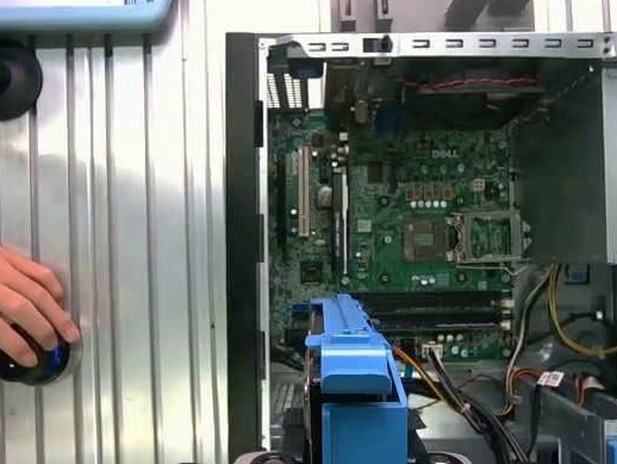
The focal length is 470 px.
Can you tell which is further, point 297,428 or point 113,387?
point 113,387

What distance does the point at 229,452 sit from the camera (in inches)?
11.69

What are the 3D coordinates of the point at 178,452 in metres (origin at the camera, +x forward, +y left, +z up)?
(0.469, 0.131, -0.222)

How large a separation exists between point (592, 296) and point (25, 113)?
0.61 meters

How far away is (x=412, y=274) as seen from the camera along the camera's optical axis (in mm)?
456

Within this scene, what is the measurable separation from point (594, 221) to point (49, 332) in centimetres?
46.2

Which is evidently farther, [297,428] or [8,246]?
[8,246]

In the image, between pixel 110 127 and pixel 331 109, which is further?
pixel 110 127

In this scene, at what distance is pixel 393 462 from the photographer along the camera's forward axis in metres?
0.11

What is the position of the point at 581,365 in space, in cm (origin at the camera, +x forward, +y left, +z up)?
(44.1, -26.3, -12.8)

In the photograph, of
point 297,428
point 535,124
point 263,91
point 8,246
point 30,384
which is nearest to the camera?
point 297,428

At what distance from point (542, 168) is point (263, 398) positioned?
30.6 centimetres

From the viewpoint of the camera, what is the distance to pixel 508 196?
0.46 m

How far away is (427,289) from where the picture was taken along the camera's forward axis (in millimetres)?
455

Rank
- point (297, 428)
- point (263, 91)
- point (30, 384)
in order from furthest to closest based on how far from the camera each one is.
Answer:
1. point (30, 384)
2. point (263, 91)
3. point (297, 428)

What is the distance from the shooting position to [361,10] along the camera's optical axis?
484 millimetres

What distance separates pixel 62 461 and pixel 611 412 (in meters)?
0.51

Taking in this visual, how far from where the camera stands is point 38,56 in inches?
19.58

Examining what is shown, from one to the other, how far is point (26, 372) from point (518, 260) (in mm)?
465

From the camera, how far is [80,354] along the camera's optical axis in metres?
0.47

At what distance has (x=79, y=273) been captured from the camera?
1.584 feet

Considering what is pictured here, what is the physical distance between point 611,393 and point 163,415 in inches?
16.24

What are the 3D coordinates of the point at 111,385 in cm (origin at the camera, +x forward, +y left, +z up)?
(47.4, 19.9, -15.6)
